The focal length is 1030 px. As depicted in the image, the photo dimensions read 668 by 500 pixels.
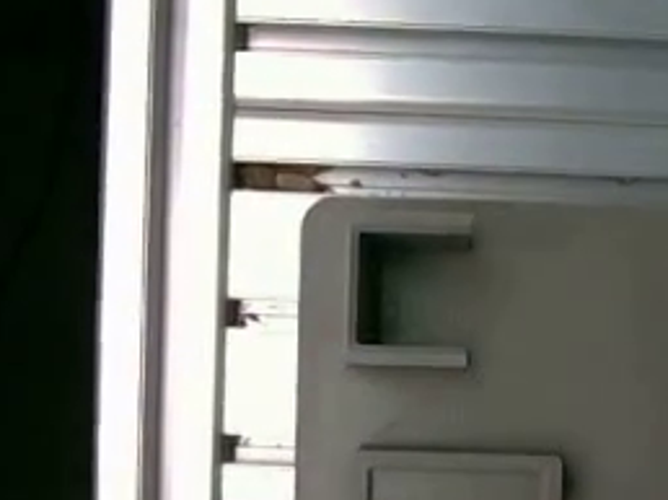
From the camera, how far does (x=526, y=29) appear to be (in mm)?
307

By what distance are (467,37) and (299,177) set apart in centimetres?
6.4

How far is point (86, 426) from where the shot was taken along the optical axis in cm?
116.3

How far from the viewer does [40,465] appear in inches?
45.76

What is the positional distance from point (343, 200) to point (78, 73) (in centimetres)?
95.5

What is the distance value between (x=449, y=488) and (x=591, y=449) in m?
0.043

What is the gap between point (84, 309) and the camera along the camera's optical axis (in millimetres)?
1174

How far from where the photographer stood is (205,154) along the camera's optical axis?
31.2 centimetres

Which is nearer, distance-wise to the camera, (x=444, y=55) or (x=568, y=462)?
(x=568, y=462)

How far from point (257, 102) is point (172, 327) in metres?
0.071

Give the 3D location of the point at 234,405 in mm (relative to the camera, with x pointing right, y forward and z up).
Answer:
(-29, 304, -46)

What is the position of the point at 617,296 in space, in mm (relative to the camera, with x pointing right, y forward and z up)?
(81, 288, -13)

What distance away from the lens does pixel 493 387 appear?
28.9 centimetres

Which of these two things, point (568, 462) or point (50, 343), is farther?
point (50, 343)

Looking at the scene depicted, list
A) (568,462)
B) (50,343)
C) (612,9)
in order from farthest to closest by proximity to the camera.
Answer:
(50,343) > (612,9) > (568,462)

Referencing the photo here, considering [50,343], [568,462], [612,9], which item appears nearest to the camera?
[568,462]

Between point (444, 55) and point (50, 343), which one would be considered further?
point (50, 343)

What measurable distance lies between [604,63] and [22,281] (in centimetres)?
97.8

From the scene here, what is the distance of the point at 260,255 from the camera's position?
1.009 ft

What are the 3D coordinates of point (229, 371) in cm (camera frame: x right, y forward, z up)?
(-3.1, 30.6, -3.6)

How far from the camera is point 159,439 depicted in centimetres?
30.7

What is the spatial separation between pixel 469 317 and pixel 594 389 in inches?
1.62

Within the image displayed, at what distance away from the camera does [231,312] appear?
0.308 m
